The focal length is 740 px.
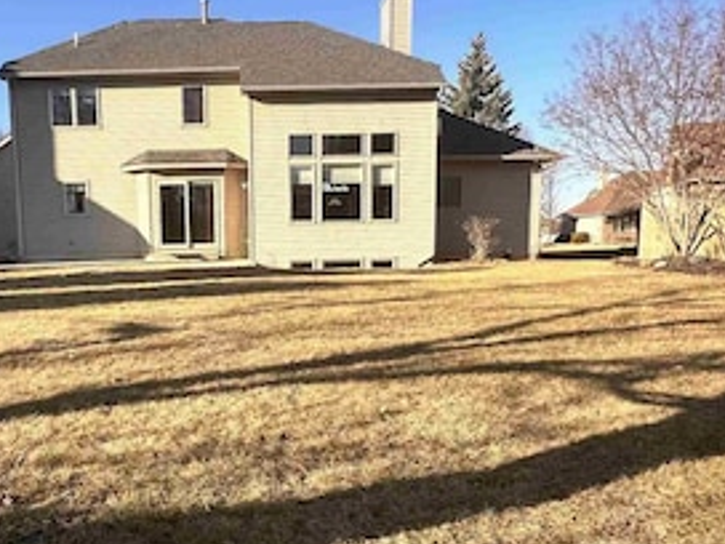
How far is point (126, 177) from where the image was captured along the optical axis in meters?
19.8

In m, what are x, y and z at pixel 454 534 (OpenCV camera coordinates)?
(0.38, 1.16, 3.30)

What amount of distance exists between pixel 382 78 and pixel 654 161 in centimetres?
697

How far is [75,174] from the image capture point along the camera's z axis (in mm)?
19532

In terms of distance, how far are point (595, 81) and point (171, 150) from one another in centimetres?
1099

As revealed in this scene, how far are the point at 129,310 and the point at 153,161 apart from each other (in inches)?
384

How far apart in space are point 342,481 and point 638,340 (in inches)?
200

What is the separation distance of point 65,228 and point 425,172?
9681 mm

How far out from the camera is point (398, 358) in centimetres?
701

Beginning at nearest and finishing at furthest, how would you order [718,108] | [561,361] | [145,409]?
[145,409]
[561,361]
[718,108]

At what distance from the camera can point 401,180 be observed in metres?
18.4

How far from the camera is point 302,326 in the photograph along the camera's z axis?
862 cm

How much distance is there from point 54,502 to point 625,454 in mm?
3172

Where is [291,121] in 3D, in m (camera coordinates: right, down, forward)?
(-1.81, -3.52, 17.88)

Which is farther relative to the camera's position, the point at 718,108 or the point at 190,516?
the point at 718,108

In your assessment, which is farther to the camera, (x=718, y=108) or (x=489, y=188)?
(x=489, y=188)

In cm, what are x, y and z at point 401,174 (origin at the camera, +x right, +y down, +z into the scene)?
(75, -227, 1842)

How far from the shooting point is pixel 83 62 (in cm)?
1951

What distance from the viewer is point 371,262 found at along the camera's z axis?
1826cm

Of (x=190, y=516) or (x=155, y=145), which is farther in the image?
(x=155, y=145)

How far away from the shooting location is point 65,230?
19.6m

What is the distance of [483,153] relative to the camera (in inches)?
839

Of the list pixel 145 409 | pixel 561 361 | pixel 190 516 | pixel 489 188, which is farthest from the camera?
pixel 489 188
